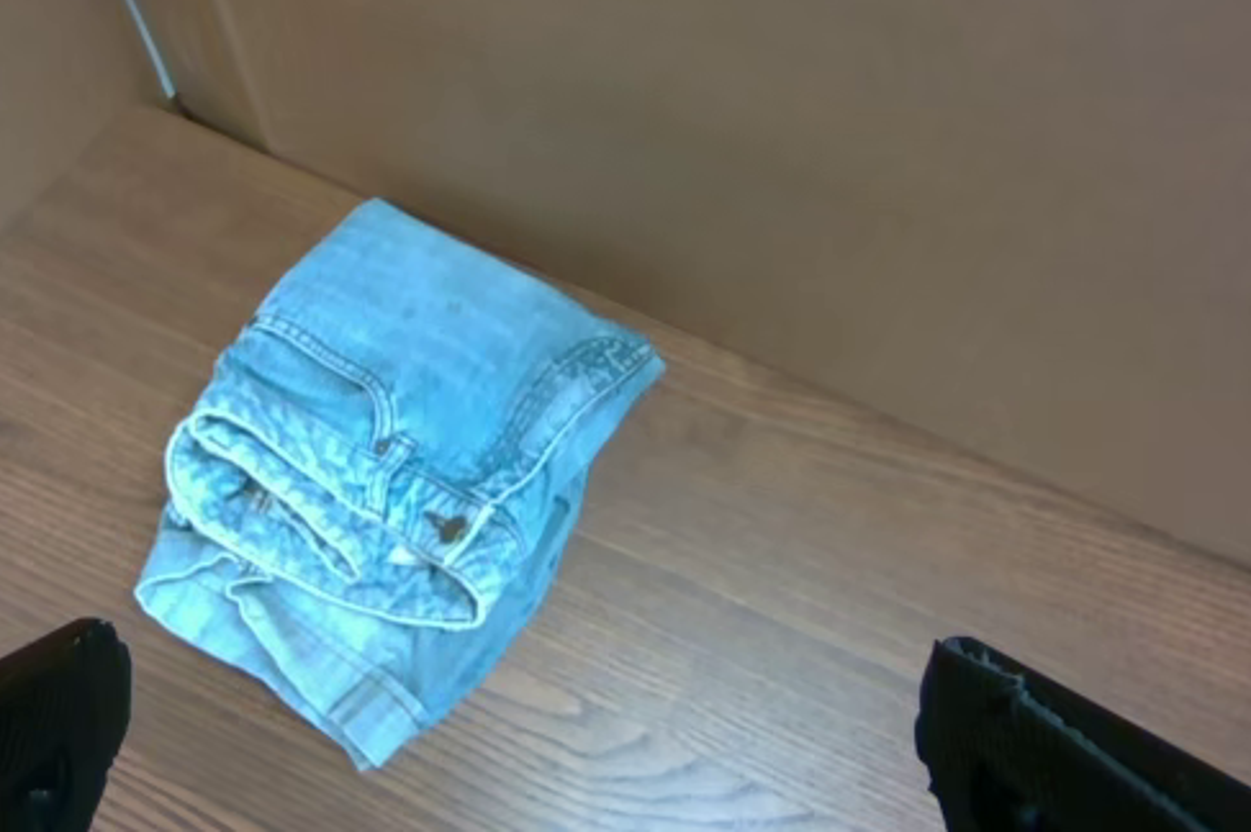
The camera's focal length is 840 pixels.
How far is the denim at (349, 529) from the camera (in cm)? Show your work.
Actual span ≈ 27.5 cm
Opposite edges: (261, 678), (508, 266)
Apparent span = √((508 - 261)² + (678 - 266)²) = 480 px
Depth = focal length · actual span / apparent span = 840 · 27.5 / 480 = 48.1 cm
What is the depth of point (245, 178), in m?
0.610
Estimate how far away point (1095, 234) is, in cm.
37.0
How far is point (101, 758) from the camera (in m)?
0.090
